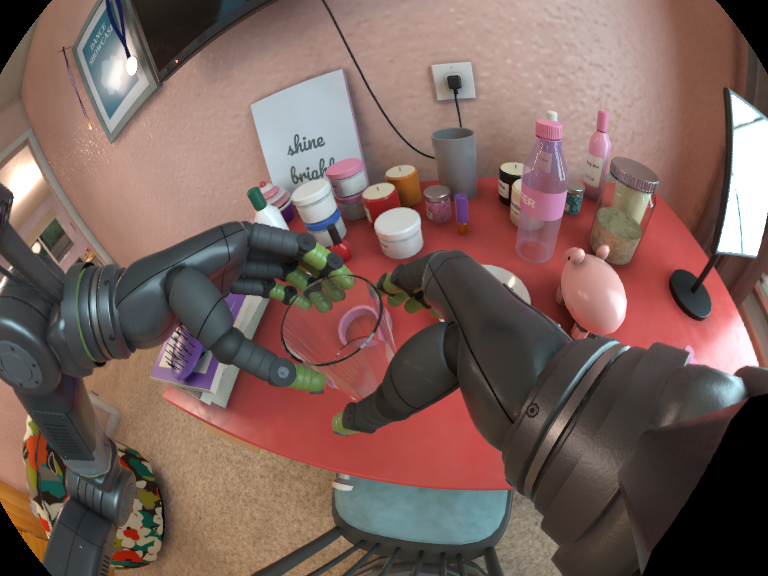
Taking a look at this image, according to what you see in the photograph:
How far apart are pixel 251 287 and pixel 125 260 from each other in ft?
6.753

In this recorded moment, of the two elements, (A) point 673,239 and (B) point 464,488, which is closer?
(B) point 464,488

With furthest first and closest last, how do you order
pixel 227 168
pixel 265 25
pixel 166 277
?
pixel 227 168
pixel 265 25
pixel 166 277

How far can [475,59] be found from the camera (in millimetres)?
375

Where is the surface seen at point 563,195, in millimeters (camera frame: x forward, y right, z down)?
(257, 218, -113)

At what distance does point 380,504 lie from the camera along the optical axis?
381mm

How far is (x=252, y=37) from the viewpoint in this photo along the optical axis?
14.33 inches

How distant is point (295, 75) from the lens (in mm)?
450

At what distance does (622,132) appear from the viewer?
0.375m

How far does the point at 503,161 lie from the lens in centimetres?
54.3

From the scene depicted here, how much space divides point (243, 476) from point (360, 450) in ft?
3.645

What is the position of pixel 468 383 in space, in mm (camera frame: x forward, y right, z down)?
(80, 28, 31)

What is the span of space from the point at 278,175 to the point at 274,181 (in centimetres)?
2.2

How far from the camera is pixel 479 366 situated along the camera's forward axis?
77 millimetres

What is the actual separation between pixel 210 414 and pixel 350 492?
0.308 meters

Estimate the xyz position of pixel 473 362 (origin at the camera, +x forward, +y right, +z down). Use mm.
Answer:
(79, 29, 24)

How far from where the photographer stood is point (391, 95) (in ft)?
1.556

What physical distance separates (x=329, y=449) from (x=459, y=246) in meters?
0.339

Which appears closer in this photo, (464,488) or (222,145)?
(464,488)

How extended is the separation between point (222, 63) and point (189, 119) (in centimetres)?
22.4

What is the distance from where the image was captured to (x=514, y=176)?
15.48 inches

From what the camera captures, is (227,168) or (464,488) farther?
(227,168)

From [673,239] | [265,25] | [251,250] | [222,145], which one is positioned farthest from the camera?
[222,145]
